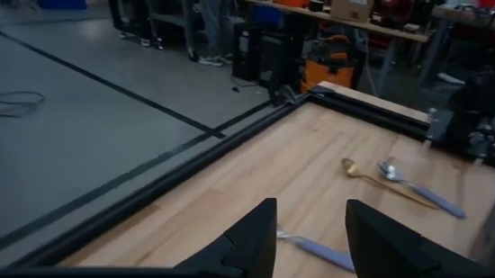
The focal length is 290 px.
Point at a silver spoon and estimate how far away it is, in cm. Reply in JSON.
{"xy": [389, 170], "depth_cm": 54.3}
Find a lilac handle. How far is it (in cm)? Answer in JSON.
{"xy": [420, 190], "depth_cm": 51.3}
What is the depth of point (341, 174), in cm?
52.8
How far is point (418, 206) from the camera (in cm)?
48.2
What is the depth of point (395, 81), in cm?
339.7
